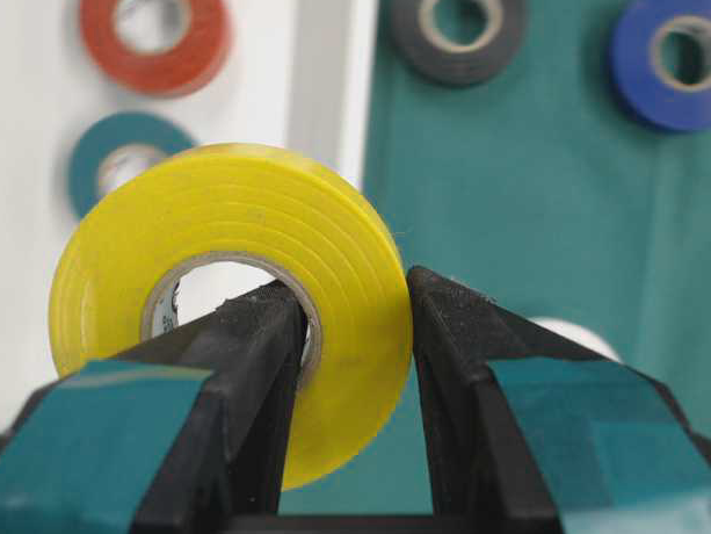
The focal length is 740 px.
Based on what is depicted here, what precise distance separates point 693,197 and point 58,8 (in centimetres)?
34.9

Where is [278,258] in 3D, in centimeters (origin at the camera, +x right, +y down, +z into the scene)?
(-1.5, -0.2, 15.1)

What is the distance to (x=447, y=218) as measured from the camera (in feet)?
1.289

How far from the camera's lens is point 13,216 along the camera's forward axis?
39.2 cm

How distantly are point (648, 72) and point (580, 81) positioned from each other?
0.113 feet

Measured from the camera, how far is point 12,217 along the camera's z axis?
1.285ft

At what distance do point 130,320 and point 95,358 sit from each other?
0.061 ft

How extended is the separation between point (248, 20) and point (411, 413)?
225mm

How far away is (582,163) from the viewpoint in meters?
0.391

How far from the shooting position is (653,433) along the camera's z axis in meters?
0.089

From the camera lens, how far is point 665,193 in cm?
39.0

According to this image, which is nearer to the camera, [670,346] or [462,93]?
[670,346]

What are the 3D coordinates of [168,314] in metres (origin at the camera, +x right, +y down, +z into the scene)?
(-0.034, 0.009, 0.136)

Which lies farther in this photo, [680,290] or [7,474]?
[680,290]

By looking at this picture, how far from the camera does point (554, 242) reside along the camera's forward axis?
0.392 meters

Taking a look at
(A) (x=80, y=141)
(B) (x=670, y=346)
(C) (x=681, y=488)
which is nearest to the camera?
(C) (x=681, y=488)

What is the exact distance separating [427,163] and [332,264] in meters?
0.251

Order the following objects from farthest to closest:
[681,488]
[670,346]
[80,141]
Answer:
[80,141] > [670,346] > [681,488]

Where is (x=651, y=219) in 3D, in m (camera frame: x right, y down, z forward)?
(0.157, -0.025, 0.391)

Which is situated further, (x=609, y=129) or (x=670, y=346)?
(x=609, y=129)

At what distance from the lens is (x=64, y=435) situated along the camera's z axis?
90mm

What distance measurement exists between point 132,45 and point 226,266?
122mm

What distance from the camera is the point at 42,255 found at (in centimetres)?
39.3
